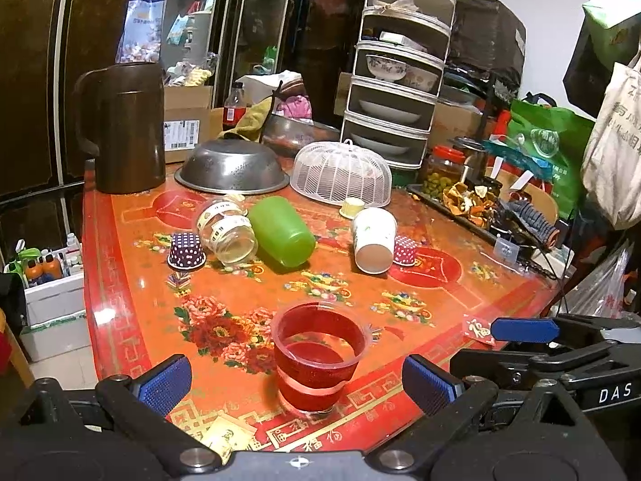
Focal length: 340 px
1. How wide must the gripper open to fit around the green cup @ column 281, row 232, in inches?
about 2.6in
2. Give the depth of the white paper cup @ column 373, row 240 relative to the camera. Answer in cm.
about 42.0cm
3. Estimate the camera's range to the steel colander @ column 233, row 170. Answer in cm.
about 61.9cm
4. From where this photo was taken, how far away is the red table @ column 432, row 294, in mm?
about 434mm
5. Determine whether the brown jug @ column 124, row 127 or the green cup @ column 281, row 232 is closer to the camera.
the green cup
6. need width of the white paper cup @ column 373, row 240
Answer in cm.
about 5.6cm
